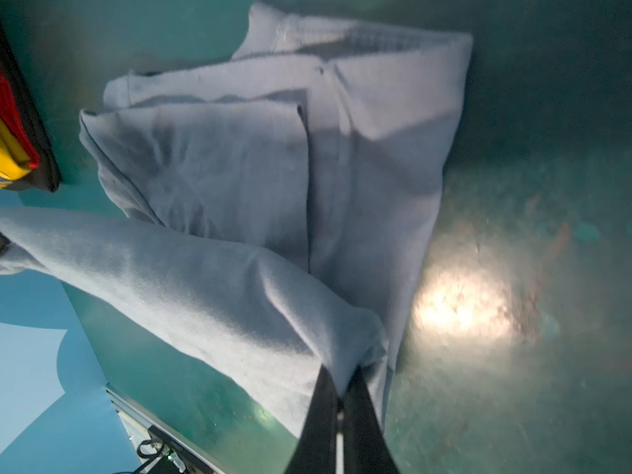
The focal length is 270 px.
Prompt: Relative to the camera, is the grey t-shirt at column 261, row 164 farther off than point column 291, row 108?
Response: yes

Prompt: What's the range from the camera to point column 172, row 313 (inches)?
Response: 5.8 inches

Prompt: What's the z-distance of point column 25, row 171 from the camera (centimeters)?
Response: 34.7 centimeters

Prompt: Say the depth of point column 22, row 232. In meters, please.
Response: 0.182 meters

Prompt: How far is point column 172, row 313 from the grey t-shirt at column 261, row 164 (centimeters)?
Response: 9.2 centimeters

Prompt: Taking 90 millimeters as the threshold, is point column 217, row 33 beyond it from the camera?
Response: yes

